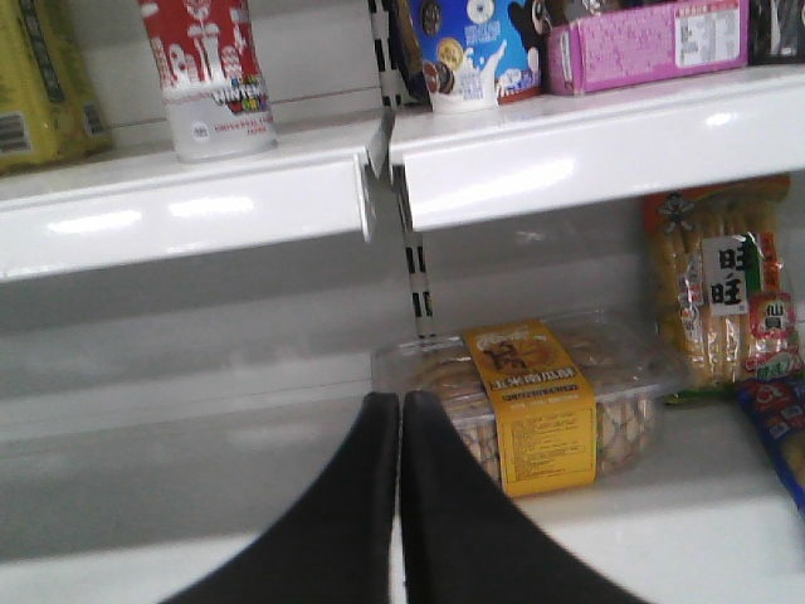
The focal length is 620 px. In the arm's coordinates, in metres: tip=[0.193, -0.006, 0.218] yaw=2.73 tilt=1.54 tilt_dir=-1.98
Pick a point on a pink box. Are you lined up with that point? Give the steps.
Pink box: pixel (648, 44)
Spot straight below the gripper: below the picture
Offset right in the picture ≈ 0.131 m
Offset up in the picture ≈ 0.230 m
Picture right, in the arm's axes = (cos(yaw), sin(yaw)) = (cos(2.73), sin(2.73)) = (-0.916, 0.400)
Picture up, in the arm's axes = (-sin(yaw), cos(yaw)) = (-0.400, -0.916)
Move = offset right × picture right + offset up × picture up = 0.131 × (-0.916, 0.400) + 0.230 × (-0.400, -0.916) = (-0.212, -0.158) m
New position = tip + move = (0.193, -0.006) + (-0.212, -0.158) = (-0.019, -0.164) m
Length of the move = √((-0.212)² + (-0.158)²) = 0.264 m
Lined up (within 0.02 m)? 0.264 ≥ 0.02, so no
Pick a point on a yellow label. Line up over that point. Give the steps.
Yellow label: pixel (542, 403)
Spot straight below the gripper: below the picture
Offset right in the picture ≈ 0.075 m
Offset up in the picture ≈ 0.277 m
Picture right, in the arm's axes = (cos(yaw), sin(yaw)) = (cos(2.73), sin(2.73)) = (-0.916, 0.400)
Picture up, in the arm's axes = (-sin(yaw), cos(yaw)) = (-0.400, -0.916)
Move = offset right × picture right + offset up × picture up = 0.075 × (-0.916, 0.400) + 0.277 × (-0.400, -0.916) = (-0.179, -0.224) m
New position = tip + move = (0.193, -0.006) + (-0.179, -0.224) = (0.014, -0.230) m
Length of the move = √((-0.179)² + (-0.224)²) = 0.287 m
Already lined up (within 0.02 m)? 0.287 ≥ 0.02, so no
